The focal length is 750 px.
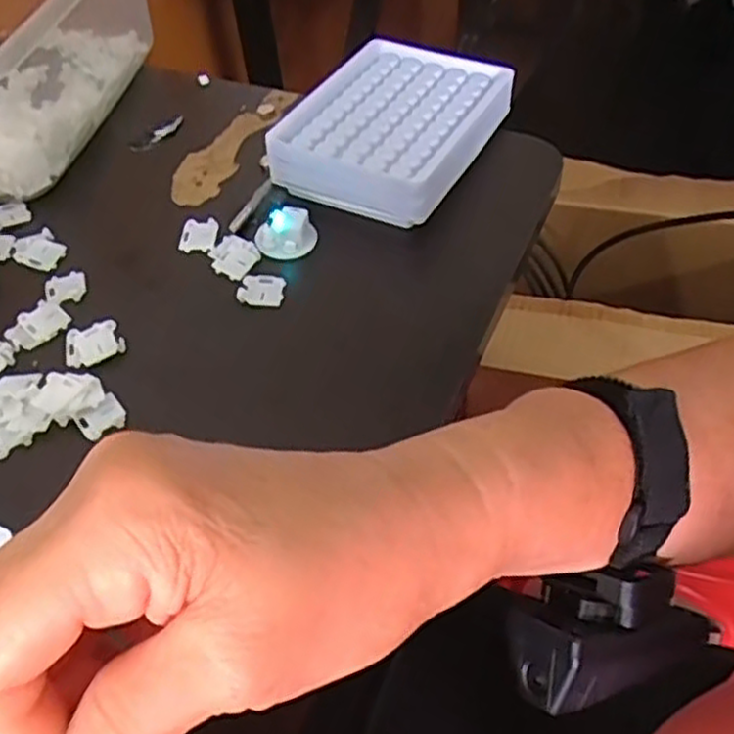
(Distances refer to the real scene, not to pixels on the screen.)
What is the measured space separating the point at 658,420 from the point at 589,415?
2.3 cm

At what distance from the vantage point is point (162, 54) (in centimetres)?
87.2

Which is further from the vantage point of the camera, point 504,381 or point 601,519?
point 504,381

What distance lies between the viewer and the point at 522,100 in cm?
94.6

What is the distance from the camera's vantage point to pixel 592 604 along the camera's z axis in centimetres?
24.7

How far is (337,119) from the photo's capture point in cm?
43.2

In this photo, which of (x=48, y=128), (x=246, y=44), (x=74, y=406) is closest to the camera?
(x=74, y=406)

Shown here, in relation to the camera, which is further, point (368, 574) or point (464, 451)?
point (464, 451)

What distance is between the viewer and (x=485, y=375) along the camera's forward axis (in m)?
0.540

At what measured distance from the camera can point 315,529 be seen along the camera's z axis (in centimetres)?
16.8

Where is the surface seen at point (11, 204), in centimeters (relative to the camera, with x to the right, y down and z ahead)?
(-21.2, -9.7, 44.4)

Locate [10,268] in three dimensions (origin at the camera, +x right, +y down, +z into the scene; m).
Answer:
(-0.200, -0.055, 0.419)

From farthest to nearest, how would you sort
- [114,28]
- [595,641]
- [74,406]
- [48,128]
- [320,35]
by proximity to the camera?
[320,35]
[114,28]
[48,128]
[74,406]
[595,641]

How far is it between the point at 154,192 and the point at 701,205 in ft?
1.637

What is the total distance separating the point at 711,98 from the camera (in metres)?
0.763

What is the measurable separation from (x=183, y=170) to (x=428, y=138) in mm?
155

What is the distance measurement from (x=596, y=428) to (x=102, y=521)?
0.151 meters

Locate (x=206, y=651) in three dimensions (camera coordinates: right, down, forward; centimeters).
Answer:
(-3.3, 5.9, 15.4)

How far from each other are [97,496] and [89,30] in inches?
20.78

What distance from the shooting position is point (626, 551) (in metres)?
0.244

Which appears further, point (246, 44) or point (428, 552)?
point (246, 44)

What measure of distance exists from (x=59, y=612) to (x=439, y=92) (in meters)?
0.377

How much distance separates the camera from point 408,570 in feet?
0.587
